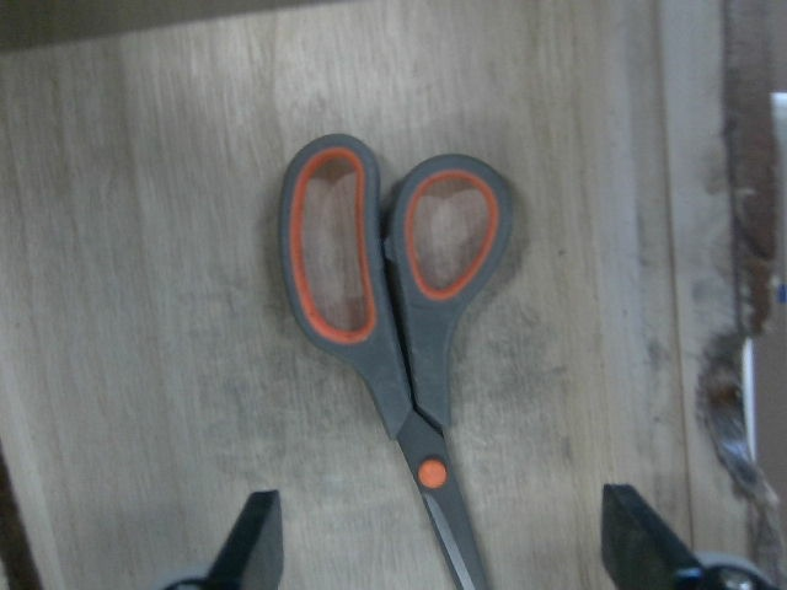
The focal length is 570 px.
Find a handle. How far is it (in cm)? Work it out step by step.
Position in the image: (367, 344)
Opposite edges: (289, 296), (385, 282)
Size in the image = sqrt((385 - 289)**2 + (296 - 282)**2) = 97 px
True size ~ 3.4 cm
Depth = focal length * true size / size in the image = 570 * 3.4 / 97 = 20.0 cm
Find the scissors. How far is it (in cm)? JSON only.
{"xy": [397, 344], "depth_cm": 19.7}
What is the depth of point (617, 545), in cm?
13.7
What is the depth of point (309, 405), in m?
0.205
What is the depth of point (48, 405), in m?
0.204
